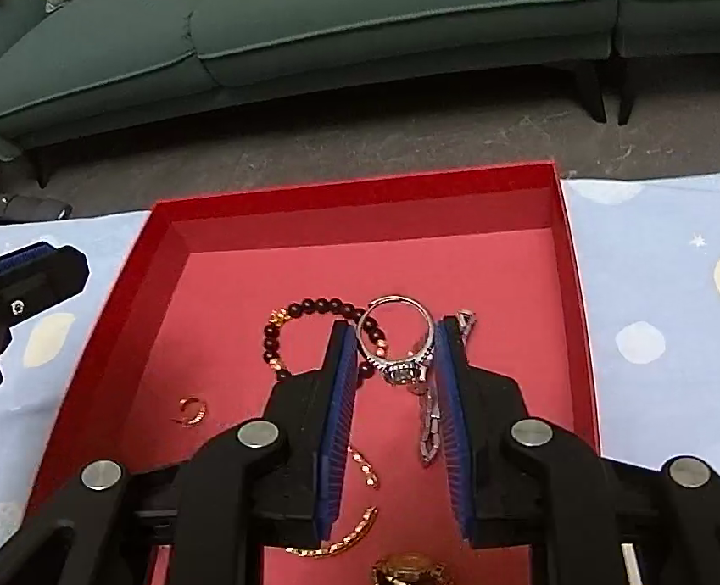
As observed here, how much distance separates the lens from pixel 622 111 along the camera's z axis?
0.833 meters

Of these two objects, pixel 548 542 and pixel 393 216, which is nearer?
pixel 548 542

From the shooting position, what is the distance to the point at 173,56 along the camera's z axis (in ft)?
2.644

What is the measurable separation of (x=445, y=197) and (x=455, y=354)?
175 mm

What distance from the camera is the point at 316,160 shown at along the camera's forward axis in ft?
3.327

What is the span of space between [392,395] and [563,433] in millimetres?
169

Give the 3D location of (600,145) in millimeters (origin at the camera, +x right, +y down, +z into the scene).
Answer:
(427, -249, 828)

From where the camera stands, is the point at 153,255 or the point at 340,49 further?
the point at 340,49

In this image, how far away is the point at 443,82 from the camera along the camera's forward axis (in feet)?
3.468

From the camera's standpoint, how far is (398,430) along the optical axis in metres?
0.235

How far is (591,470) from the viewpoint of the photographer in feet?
0.229

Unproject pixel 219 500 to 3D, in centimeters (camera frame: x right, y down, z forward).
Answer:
(-2.0, 3.0, 6.8)

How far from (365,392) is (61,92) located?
39.05 inches

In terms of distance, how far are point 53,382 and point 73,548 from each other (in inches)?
11.79

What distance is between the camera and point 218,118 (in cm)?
121.9

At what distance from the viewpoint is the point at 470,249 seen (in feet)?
0.927

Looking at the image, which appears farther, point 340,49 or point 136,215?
point 340,49
